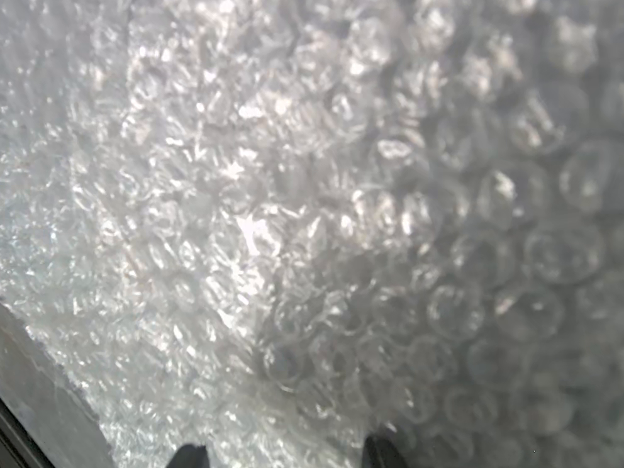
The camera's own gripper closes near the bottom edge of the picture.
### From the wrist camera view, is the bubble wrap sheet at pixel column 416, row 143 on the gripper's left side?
No

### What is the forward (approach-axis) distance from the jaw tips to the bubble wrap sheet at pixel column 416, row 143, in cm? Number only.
0.8

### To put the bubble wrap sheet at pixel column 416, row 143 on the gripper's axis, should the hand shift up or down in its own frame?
up

